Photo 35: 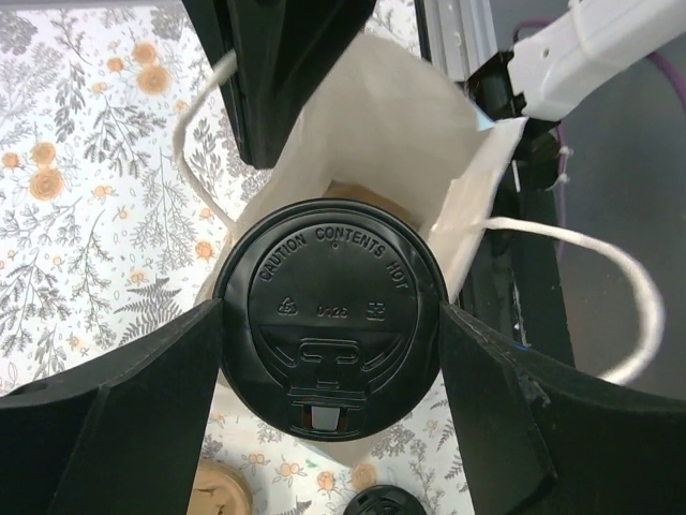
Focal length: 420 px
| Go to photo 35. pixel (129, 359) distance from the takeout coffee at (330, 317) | 3 inches |
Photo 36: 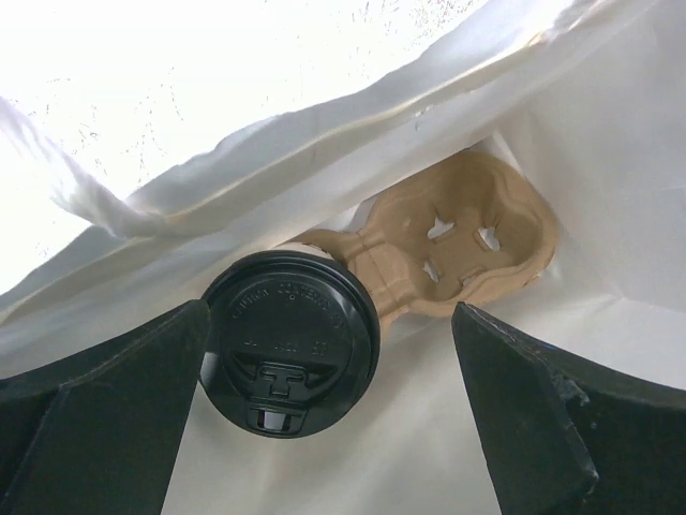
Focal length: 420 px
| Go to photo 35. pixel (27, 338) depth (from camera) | 18 inches |
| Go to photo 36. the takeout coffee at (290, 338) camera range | 7 inches |
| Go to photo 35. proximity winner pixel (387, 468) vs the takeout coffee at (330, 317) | The takeout coffee at (330, 317) |
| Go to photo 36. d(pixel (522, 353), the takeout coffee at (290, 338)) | 4 inches |
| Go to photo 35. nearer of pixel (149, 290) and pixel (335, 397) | Pixel (335, 397) |
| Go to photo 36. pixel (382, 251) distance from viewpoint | 11 inches |
